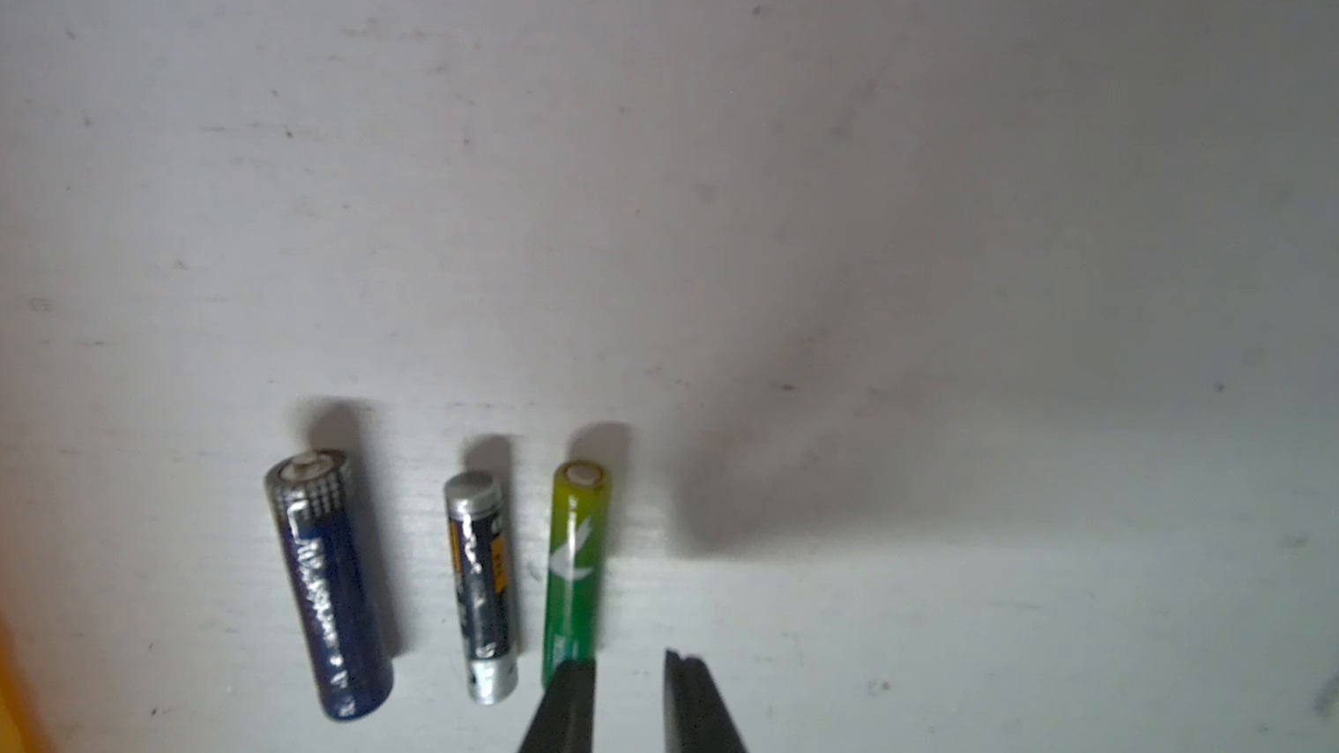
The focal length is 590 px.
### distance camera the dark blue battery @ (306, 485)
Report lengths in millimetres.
~96 mm

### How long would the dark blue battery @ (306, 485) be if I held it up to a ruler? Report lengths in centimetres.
~4.9 cm

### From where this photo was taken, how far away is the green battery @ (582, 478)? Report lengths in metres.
~0.102 m

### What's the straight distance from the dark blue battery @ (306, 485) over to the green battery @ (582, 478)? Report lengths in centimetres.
~4.5 cm

